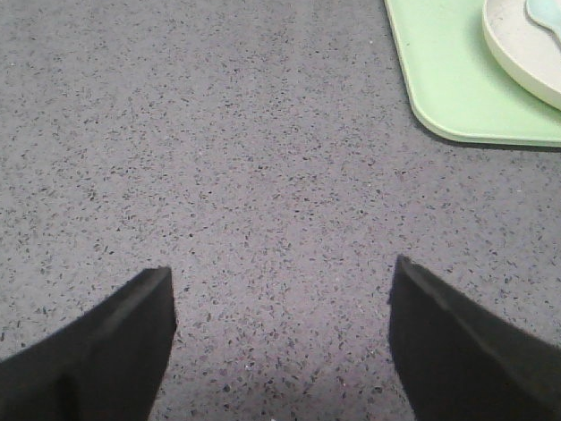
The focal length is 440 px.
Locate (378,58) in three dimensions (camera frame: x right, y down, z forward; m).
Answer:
(0.082, -0.126, 0.360)

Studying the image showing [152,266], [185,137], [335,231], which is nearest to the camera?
[152,266]

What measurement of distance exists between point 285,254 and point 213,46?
7.70 inches

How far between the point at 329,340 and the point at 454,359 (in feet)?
0.478

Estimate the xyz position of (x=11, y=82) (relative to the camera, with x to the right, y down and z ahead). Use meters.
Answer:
(-0.190, -0.090, 0.309)

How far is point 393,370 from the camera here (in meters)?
0.220

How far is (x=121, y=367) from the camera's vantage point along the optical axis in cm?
8.6

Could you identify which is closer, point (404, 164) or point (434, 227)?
point (434, 227)

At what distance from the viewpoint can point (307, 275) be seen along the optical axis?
0.245m

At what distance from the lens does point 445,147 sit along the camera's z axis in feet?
1.015

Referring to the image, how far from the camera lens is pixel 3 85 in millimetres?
307

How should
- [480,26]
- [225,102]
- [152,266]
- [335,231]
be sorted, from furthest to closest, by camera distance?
[480,26] > [225,102] > [335,231] > [152,266]

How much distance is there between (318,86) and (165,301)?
261 millimetres

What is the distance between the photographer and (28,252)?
24.0 centimetres

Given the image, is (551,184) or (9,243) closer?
(9,243)

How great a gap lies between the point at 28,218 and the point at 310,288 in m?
0.164

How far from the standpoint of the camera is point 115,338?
0.274 feet

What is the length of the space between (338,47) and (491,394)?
1.095ft

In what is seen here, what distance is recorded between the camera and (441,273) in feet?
0.832

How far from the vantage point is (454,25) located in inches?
15.45

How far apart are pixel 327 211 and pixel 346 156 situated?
0.048 m

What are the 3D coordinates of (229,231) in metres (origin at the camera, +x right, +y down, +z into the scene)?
(-0.030, 0.012, 0.256)

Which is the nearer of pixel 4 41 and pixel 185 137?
pixel 185 137
